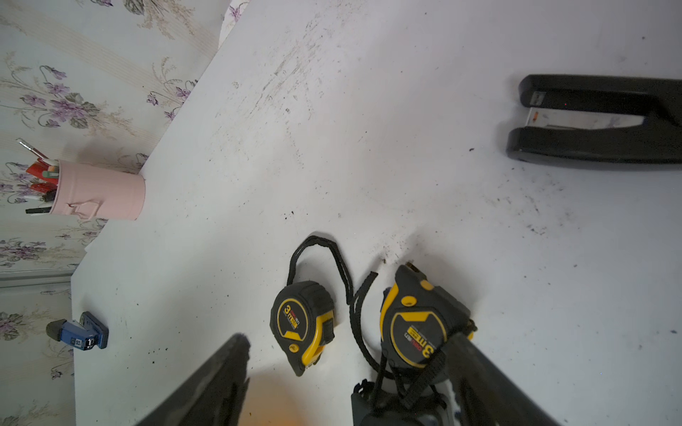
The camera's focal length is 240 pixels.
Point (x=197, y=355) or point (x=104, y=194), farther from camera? Point (x=104, y=194).
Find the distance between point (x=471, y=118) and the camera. 19.6 centimeters.
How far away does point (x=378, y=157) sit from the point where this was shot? 23.4 centimeters.
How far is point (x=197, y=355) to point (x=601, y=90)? 48.4 centimeters.
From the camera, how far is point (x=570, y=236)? 15.8 centimeters.
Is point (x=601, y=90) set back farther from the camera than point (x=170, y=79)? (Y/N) N.
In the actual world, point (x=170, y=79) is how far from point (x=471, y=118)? 51.6 centimeters.
